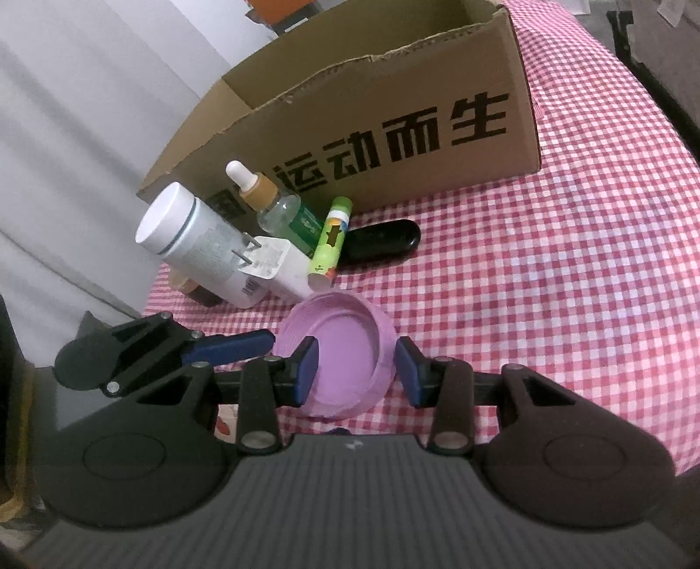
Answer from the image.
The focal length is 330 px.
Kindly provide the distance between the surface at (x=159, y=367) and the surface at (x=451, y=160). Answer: It comes to 8.0 inches.
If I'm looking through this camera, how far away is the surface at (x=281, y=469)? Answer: Roughly 1.9 inches from the viewpoint.
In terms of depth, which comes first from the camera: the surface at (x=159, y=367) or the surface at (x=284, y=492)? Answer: The surface at (x=284, y=492).
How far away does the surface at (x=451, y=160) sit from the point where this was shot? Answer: 7.3 inches, roughly.
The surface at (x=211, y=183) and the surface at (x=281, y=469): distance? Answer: Straight line: 8.7 inches.
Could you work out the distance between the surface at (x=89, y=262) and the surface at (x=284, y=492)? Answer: Around 51.4 inches, point to point.
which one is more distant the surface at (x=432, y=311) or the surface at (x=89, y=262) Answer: The surface at (x=89, y=262) is further away.
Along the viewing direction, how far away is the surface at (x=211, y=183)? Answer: The surface at (x=211, y=183) sits about 8.8 inches away.
